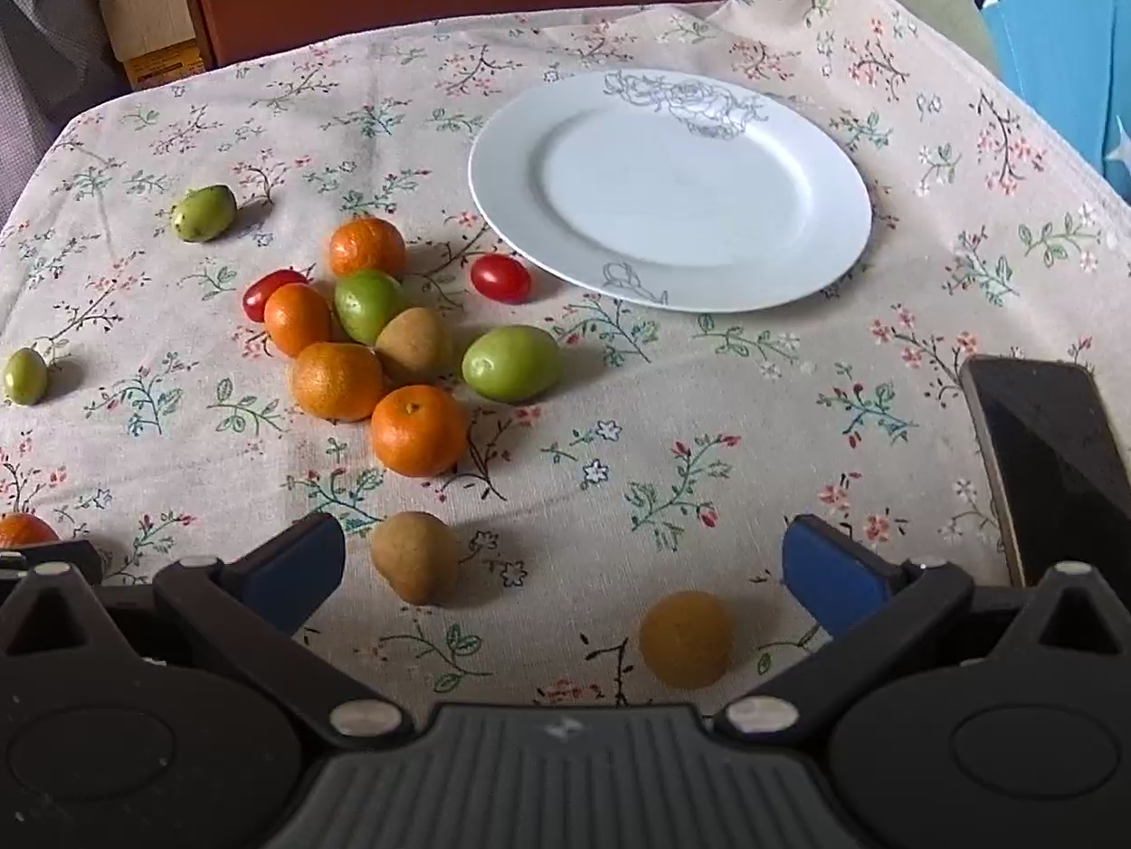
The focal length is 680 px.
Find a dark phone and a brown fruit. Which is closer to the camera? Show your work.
Dark phone: pixel (1060, 478), depth ≈ 21.2 cm
Brown fruit: pixel (414, 555), depth ≈ 18.6 cm
Comparison: 18.6 < 21.2
Closer: brown fruit
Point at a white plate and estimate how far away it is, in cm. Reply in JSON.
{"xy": [826, 186], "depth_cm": 32.5}
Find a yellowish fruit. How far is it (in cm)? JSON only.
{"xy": [685, 635], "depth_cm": 17.4}
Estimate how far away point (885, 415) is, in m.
0.244
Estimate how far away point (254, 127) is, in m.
0.379
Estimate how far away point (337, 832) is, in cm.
4.0
